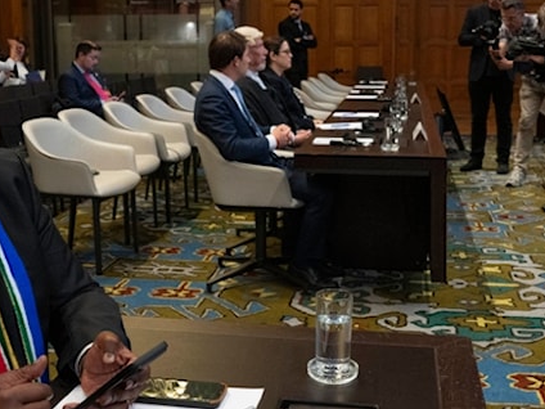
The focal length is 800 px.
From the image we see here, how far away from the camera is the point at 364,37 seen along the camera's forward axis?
42.1 feet

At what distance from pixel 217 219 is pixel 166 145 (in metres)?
0.75

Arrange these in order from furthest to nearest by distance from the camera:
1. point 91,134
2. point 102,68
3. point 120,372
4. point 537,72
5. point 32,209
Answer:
point 102,68, point 537,72, point 91,134, point 32,209, point 120,372

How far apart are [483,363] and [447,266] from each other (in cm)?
142

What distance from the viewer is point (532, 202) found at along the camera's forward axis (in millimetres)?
6649

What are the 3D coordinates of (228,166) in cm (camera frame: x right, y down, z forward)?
(-24, -21, 436)

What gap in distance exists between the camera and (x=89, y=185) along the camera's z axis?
185 inches

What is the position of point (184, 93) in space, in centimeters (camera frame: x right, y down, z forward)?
(-91, -116, 829)

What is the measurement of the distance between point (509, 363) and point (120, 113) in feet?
12.4

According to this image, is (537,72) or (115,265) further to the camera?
(537,72)

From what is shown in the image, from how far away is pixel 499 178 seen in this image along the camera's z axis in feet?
25.5

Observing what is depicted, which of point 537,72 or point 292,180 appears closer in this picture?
point 292,180

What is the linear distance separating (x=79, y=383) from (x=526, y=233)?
15.3 feet

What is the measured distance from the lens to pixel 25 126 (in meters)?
4.92

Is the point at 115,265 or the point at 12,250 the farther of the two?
the point at 115,265

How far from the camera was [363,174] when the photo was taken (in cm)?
418

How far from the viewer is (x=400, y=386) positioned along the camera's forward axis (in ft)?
4.85

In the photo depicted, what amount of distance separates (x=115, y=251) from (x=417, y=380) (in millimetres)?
4121

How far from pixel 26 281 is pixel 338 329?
24.7 inches

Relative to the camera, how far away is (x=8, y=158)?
68.1 inches

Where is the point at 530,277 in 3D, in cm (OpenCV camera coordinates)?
(150, 42, 471)

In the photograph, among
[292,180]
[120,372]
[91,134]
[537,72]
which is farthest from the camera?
[537,72]

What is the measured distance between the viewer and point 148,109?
6.97m
